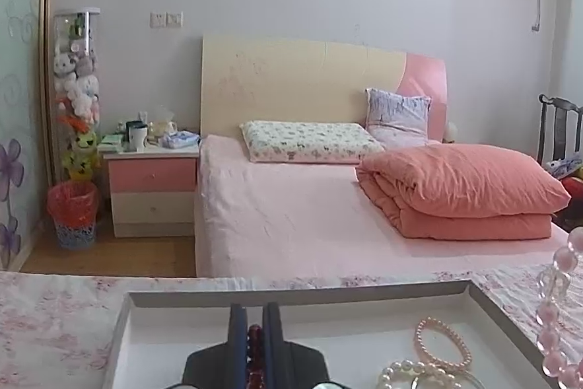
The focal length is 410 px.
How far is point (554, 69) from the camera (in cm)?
232.9
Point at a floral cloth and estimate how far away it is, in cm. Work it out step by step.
Pixel: (272, 142)
Opposite edges: (244, 141), (379, 143)
Apparent size = √((379 − 244)² + (143 − 141)²) = 135 px
True size ≈ 64.9 cm
Depth = focal length × true size ÷ apparent size = 410 × 64.9 ÷ 135 = 197.1 cm
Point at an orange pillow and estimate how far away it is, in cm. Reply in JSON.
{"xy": [451, 181], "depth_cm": 115.0}
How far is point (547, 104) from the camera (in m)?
2.003
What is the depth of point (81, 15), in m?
1.720
